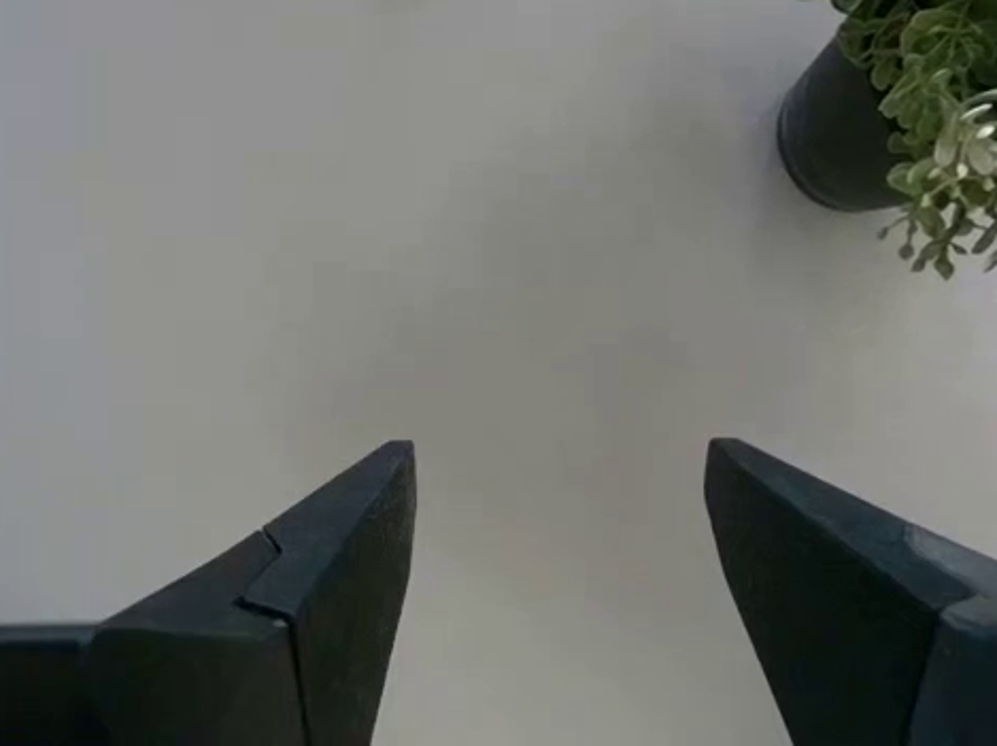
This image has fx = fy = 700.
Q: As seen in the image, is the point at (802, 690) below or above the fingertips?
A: Below
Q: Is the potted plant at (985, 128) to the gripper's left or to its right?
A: Right
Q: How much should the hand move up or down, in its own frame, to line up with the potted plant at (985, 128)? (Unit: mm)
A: Up: 52 mm
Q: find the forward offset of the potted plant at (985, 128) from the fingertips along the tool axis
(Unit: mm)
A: 48 mm
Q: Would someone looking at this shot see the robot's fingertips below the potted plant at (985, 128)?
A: Yes
